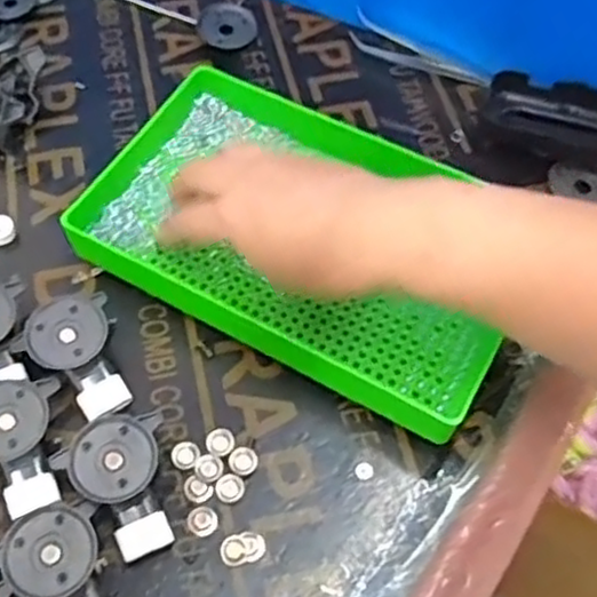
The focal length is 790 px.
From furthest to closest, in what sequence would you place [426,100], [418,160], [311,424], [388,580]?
[426,100] → [418,160] → [311,424] → [388,580]

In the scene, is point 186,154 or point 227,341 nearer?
point 227,341

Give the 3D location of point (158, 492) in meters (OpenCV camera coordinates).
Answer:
(-0.071, 0.099, 0.398)

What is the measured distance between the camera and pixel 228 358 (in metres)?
0.44

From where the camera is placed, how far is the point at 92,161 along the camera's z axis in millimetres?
515

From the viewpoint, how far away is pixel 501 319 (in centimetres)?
37.2

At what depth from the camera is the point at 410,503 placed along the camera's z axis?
1.321 feet

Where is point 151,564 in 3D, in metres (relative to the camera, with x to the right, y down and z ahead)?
(-0.072, 0.130, 0.382)

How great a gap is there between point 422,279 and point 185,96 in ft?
0.72

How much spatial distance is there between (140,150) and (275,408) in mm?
181

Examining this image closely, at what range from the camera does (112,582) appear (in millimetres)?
376

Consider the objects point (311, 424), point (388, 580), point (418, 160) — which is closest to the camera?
point (388, 580)

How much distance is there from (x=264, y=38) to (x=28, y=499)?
1.195ft

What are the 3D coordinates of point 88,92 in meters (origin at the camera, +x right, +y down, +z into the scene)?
(-0.147, -0.144, 0.549)

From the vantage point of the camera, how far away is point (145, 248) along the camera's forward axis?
0.46 m

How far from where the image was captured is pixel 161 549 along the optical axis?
384mm

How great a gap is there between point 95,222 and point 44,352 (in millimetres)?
91

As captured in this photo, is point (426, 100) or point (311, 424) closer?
point (311, 424)

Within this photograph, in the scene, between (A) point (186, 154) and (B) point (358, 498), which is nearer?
(B) point (358, 498)

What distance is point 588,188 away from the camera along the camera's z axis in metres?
0.51

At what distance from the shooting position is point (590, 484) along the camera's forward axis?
3.290 feet

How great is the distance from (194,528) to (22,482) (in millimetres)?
89

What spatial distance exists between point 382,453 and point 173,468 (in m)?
0.11
